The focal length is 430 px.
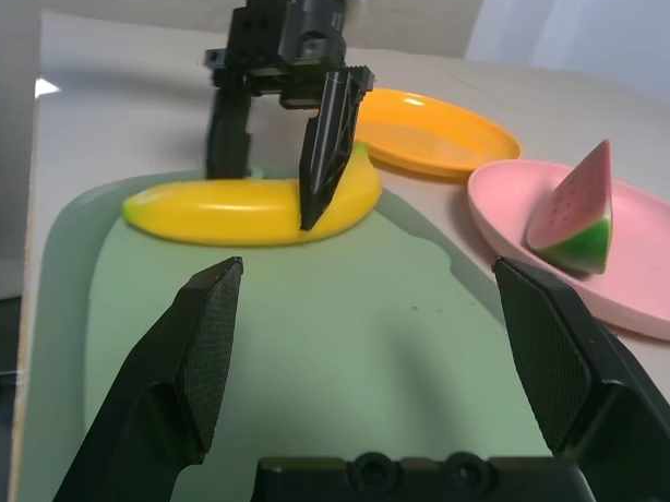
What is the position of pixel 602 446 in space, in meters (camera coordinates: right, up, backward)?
(0.049, -0.036, -0.078)

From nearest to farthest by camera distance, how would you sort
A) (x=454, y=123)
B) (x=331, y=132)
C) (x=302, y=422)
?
(x=302, y=422), (x=331, y=132), (x=454, y=123)

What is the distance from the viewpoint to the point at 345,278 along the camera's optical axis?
215 millimetres

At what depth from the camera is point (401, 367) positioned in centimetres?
17.7

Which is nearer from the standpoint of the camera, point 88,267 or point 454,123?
point 88,267

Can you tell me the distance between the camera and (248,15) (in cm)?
23.6

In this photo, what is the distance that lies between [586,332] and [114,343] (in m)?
0.155

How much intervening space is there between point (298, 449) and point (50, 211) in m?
0.178

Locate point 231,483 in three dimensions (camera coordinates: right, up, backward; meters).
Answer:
(-0.031, -0.071, -0.130)

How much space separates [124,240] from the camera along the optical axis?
0.686ft

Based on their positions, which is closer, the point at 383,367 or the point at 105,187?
the point at 383,367

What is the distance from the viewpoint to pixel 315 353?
0.176m

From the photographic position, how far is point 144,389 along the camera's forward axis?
0.075 m

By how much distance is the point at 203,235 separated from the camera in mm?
216

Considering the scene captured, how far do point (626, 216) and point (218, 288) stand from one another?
1.043 ft

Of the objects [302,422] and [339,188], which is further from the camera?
[339,188]

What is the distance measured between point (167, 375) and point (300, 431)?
8.2 cm

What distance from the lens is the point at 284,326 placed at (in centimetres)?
18.4

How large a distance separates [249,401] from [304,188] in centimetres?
10.9

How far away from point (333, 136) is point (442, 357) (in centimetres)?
11.7

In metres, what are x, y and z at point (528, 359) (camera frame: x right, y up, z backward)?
(0.046, -0.026, -0.103)

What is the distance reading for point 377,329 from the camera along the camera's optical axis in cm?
19.2

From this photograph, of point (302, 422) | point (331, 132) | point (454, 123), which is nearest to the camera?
point (302, 422)
